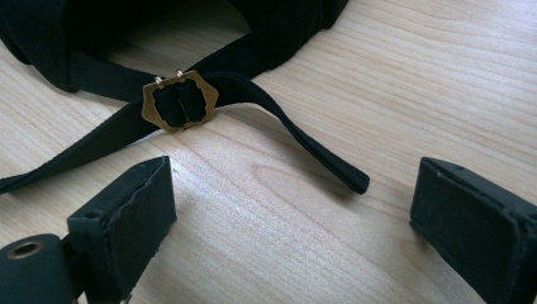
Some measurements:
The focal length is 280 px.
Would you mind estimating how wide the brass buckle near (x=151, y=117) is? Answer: 2.9 cm
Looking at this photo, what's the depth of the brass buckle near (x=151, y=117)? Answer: 10.5 cm
